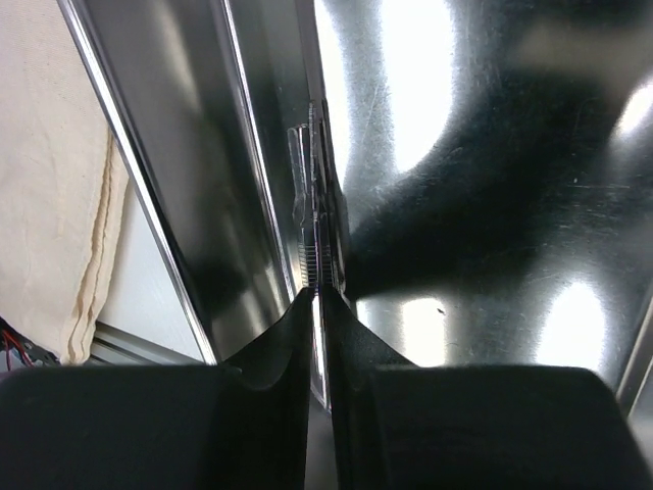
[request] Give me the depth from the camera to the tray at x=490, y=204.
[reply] Its depth is about 10.2 centimetres.
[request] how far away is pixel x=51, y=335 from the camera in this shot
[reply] Pixel x=51, y=335 sits about 32.1 centimetres away.
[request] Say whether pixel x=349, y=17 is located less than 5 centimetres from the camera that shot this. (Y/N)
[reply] N.
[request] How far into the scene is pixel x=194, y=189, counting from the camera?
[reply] Roughly 11.6 centimetres.
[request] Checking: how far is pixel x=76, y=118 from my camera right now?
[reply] About 17.1 centimetres from the camera.
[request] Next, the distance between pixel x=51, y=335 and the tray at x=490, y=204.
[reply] Best guess: 35.5 centimetres.
